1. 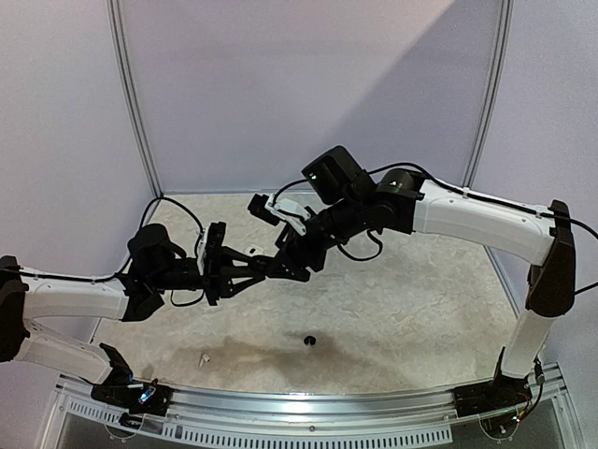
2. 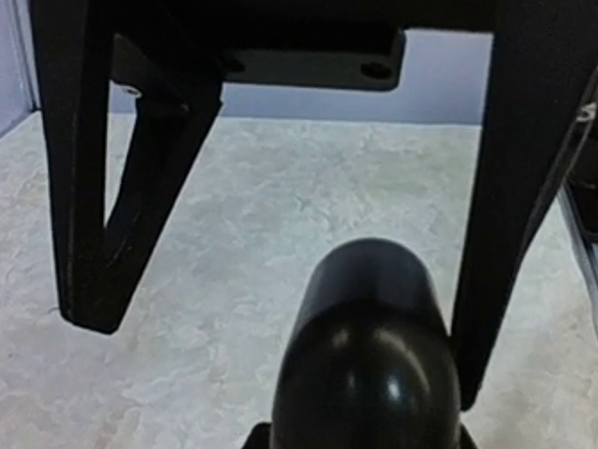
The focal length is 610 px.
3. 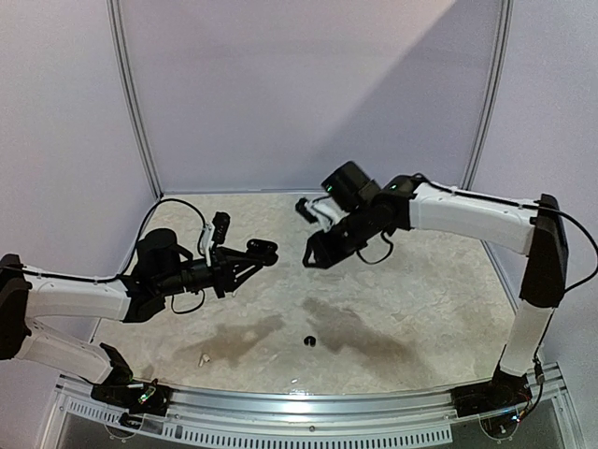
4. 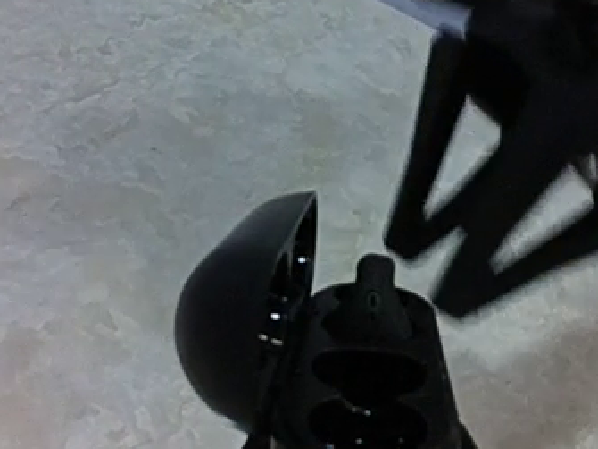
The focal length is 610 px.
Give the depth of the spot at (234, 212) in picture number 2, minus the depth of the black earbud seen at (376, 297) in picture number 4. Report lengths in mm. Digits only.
495
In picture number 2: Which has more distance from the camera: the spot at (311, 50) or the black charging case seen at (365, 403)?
spot at (311, 50)
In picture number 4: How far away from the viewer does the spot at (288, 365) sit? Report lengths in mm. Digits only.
82
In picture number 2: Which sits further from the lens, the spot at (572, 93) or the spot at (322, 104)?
spot at (322, 104)
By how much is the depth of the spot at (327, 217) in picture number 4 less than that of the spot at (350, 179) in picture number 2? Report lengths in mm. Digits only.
206
